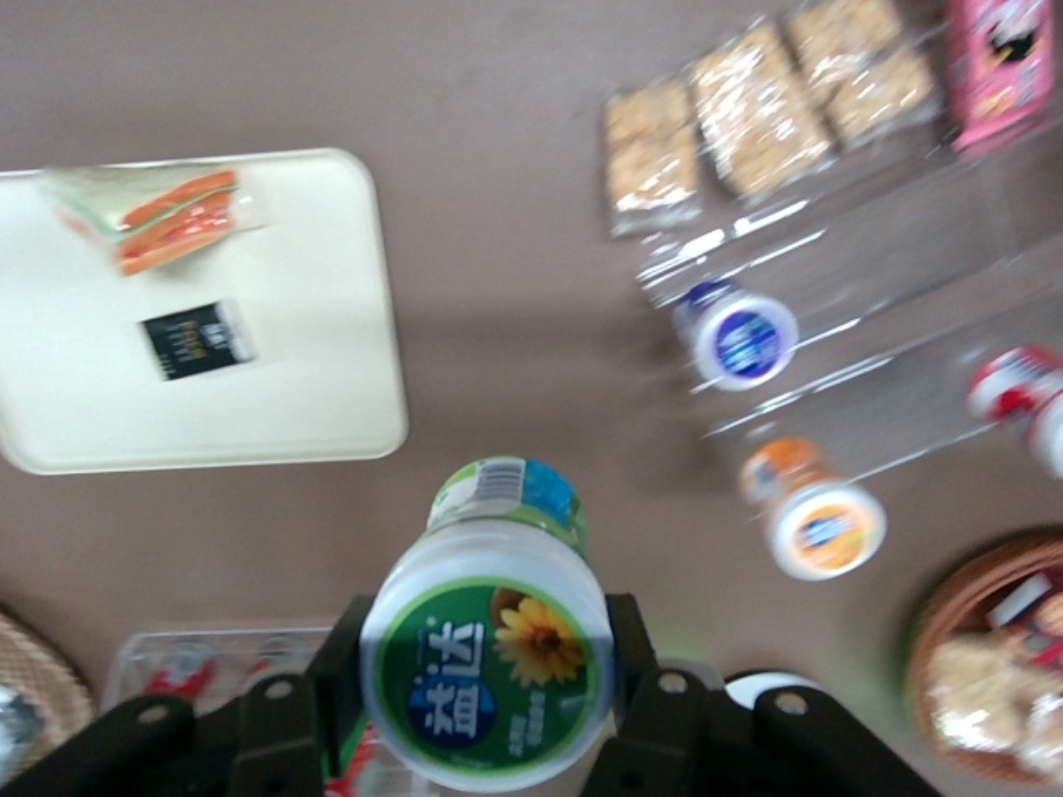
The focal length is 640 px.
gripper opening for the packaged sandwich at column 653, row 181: 0.064 m
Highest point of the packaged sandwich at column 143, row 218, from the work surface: 0.101 m
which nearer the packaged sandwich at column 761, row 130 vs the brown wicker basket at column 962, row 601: the packaged sandwich
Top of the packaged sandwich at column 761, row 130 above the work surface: 0.056 m
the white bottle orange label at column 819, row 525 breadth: 0.058 m
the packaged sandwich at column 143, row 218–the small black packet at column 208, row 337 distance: 0.113 m
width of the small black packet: 0.073 m
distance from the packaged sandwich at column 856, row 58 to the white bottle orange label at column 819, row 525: 0.330 m
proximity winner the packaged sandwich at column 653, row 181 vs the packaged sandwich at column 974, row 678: the packaged sandwich at column 653, row 181
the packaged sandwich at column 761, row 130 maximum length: 0.107 m
